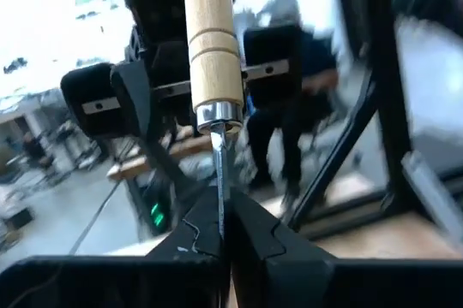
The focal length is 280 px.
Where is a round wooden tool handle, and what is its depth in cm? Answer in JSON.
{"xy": [214, 62], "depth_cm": 9.6}
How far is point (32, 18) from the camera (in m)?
3.87
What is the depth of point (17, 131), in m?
4.49
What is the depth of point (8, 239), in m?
3.62
